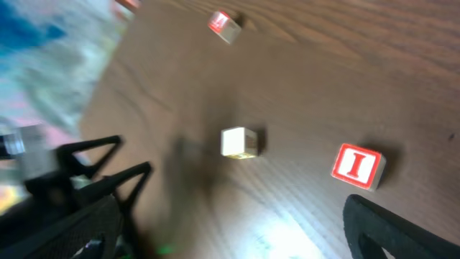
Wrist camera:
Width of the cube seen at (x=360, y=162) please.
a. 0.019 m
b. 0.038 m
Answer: b. 0.038 m
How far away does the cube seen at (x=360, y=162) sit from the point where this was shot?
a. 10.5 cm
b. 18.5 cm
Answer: b. 18.5 cm
